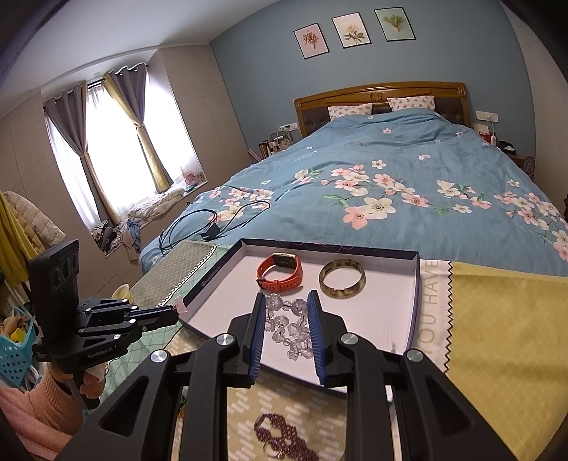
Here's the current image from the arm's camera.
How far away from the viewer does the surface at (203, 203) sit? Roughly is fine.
It's about 42in away.

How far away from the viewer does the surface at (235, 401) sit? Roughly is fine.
It's about 7in away.

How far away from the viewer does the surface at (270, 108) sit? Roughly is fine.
It's about 90in away.

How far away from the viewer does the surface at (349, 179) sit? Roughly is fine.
It's about 27in away.

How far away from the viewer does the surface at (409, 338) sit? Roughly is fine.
It's about 7in away.

